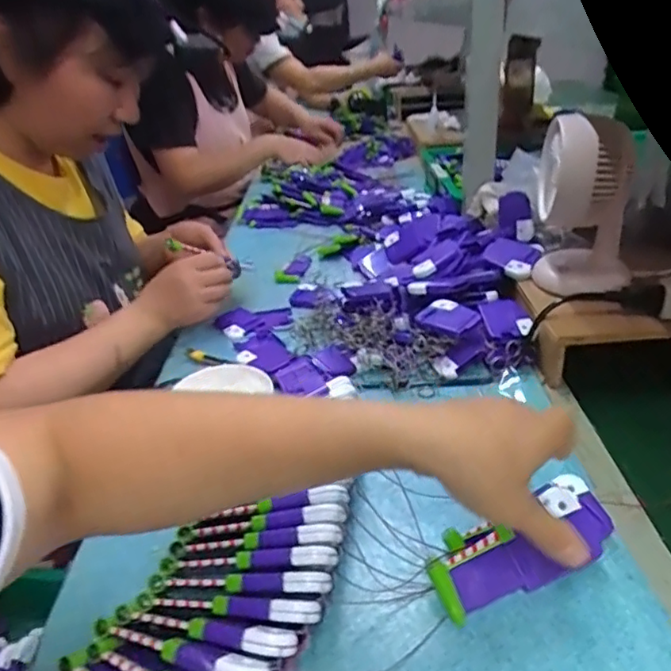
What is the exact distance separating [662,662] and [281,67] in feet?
8.73

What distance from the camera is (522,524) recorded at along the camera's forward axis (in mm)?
341

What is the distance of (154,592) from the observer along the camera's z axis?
386 mm

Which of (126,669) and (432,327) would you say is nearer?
(126,669)

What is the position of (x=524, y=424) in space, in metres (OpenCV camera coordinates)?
(0.112, 0.053, 0.345)

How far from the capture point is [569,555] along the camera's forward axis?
13.72 inches

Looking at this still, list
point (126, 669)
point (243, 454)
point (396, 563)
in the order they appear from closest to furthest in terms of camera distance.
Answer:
point (243, 454) → point (126, 669) → point (396, 563)

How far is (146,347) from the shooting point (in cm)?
76.1

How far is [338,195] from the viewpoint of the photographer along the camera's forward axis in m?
1.22

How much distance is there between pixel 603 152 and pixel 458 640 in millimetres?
464

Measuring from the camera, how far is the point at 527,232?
771 millimetres

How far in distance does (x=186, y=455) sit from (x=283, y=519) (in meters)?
0.13

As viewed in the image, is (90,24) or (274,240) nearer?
(90,24)

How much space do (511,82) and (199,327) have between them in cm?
140.5

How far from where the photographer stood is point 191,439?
11.98 inches

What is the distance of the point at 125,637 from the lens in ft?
1.19

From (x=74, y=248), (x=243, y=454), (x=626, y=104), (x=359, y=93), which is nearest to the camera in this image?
(x=243, y=454)

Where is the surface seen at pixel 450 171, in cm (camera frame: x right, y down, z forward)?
(22.8, -32.6, 116.1)

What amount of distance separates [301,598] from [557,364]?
1.217 feet

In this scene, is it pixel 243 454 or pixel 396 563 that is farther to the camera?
pixel 396 563

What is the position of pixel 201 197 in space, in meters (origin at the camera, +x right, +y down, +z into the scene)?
(-0.369, -0.378, 1.602)

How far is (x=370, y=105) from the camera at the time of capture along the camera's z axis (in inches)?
98.95

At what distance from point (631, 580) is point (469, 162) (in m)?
0.65
